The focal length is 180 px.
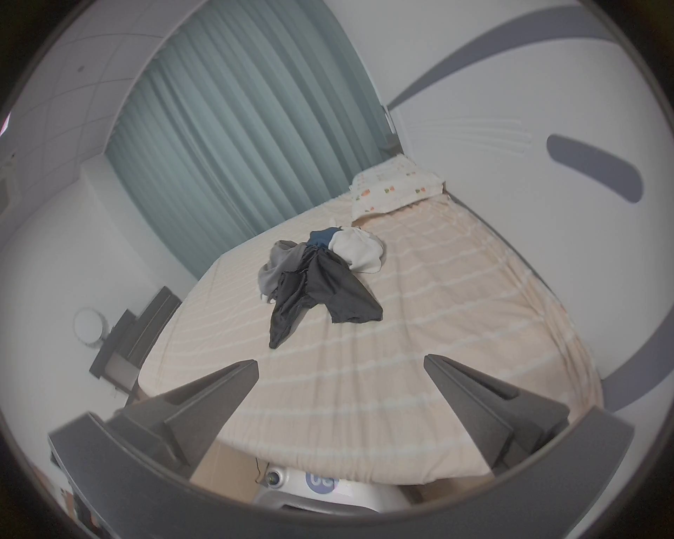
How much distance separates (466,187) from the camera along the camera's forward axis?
450 mm

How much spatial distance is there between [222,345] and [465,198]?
0.99 metres

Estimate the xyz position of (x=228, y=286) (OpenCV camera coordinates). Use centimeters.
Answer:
(-64.9, 10.2, 99.5)

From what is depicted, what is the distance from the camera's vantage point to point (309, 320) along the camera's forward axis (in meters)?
0.50

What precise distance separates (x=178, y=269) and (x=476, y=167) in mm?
3525

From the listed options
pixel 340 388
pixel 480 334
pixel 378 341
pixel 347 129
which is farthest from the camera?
pixel 347 129

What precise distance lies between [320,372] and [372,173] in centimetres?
110.1

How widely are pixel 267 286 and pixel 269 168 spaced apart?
4.610 ft

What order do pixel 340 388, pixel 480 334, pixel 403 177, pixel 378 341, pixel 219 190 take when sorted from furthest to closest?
pixel 219 190 > pixel 403 177 > pixel 378 341 > pixel 340 388 > pixel 480 334

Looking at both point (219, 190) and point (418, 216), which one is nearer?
point (418, 216)

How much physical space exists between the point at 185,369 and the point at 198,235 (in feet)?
6.91

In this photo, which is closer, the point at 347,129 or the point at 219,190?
the point at 347,129

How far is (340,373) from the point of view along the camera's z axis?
0.34 metres

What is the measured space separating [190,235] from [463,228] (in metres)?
2.90

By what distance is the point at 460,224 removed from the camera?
489 mm

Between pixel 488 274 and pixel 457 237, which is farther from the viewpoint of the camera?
pixel 457 237

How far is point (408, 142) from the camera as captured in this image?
33.22 inches

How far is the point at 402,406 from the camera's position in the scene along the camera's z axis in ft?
0.80

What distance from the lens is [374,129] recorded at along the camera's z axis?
50.56 inches

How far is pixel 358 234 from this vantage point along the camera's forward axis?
0.56 metres

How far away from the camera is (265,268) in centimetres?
63.6

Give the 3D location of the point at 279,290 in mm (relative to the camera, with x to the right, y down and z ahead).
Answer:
(-190, 69, 590)

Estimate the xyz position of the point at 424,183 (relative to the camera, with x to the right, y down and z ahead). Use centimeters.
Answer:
(36.4, -35.6, 66.5)
